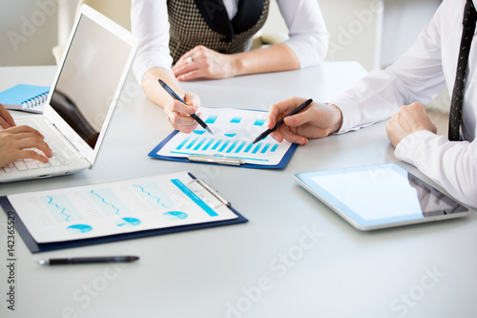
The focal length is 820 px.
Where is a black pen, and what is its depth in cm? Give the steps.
Position in the image: (89, 260)
Edges: (38, 262), (138, 258)
Span in the image = sqrt((138 - 38)**2 + (262 - 258)**2) = 100 px
Actual span ~ 13.1 cm
Depth = focal length * actual span / span in the image = 820 * 13.1 / 100 = 107.4 cm
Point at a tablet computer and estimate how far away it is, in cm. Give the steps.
Position in the image: (381, 196)
Edges: (299, 182), (466, 211)
Span in the image = sqrt((466 - 299)**2 + (211 - 182)**2) = 169 px
Actual span ~ 25.2 cm
Depth = focal length * actual span / span in the image = 820 * 25.2 / 169 = 122.3 cm
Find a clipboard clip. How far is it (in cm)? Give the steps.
Position in the image: (216, 159)
Edges: (187, 157), (244, 161)
Span in the image = sqrt((244 - 187)**2 + (161 - 157)**2) = 57 px
Actual span ~ 9.4 cm
Depth = focal length * actual span / span in the image = 820 * 9.4 / 57 = 135.2 cm
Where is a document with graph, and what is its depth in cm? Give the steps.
Position in the image: (120, 208)
Edges: (6, 210), (225, 201)
Span in the image = sqrt((225 - 6)**2 + (210 - 201)**2) = 219 px
Actual span ~ 31.7 cm
Depth = focal length * actual span / span in the image = 820 * 31.7 / 219 = 118.7 cm
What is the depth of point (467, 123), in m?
1.388
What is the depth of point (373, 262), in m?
1.077
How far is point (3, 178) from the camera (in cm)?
125.0
